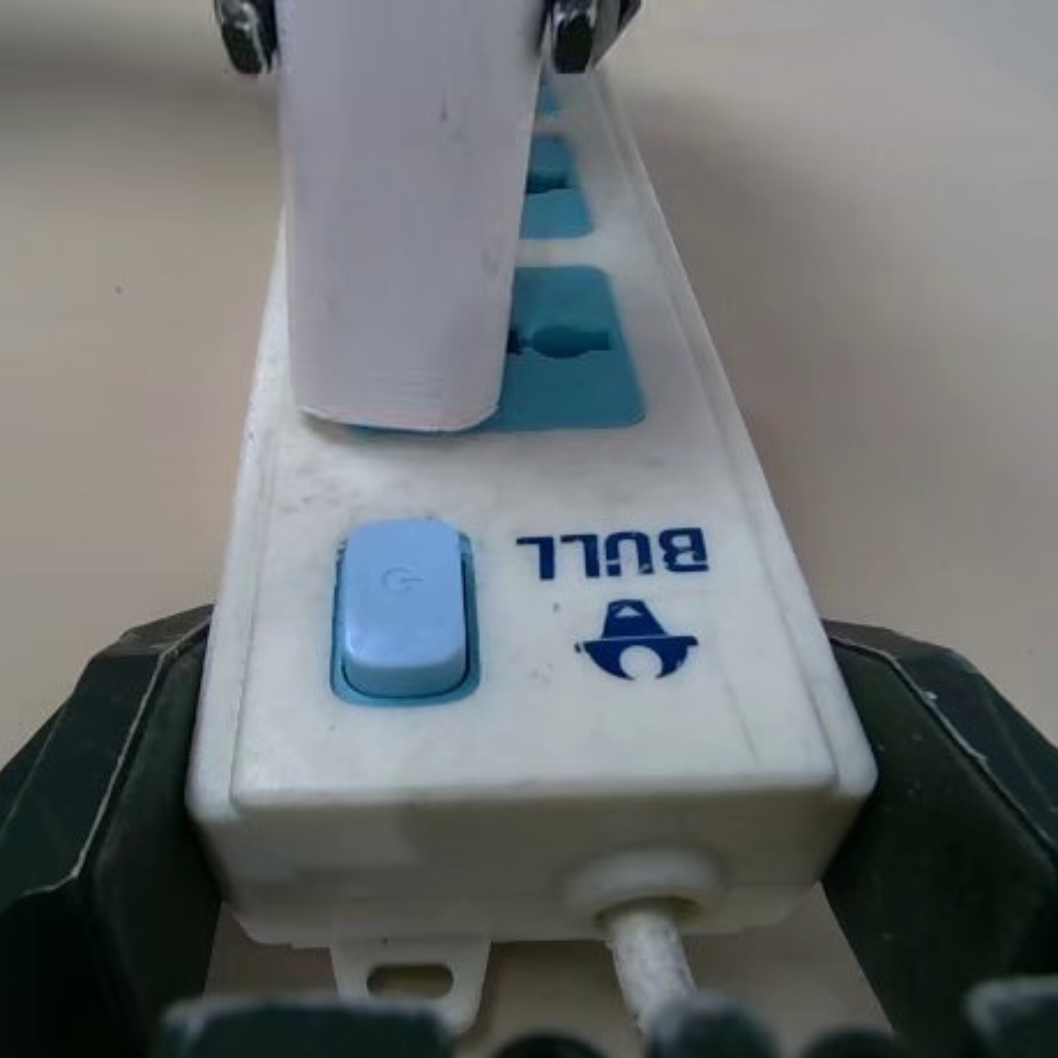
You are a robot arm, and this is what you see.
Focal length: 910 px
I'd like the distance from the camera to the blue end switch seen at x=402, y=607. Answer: 77mm
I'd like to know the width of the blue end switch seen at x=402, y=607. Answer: 12mm
